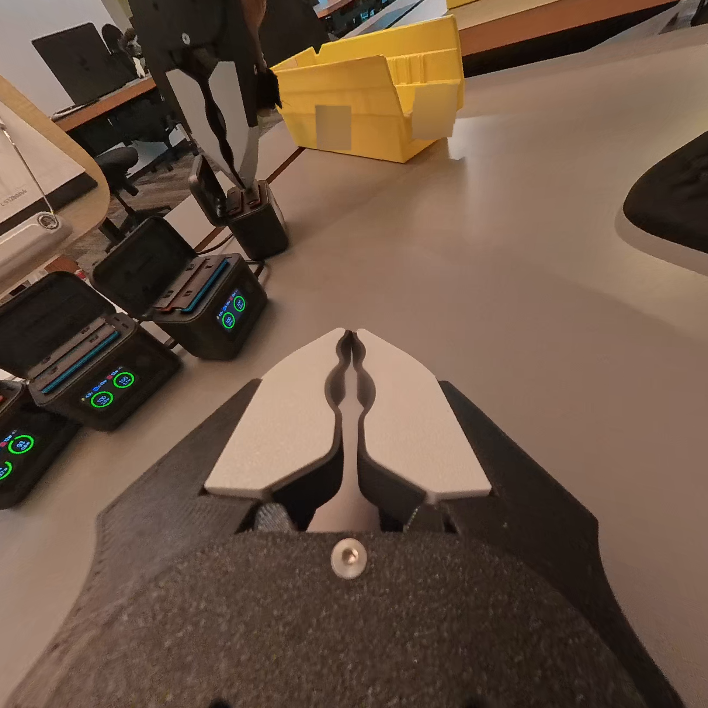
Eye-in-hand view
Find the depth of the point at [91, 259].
Roughly 2.52 metres from the viewpoint.
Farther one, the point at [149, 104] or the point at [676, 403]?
The point at [149, 104] is more distant.
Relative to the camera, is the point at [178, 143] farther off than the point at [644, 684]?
Yes
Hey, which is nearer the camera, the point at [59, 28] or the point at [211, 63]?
The point at [211, 63].
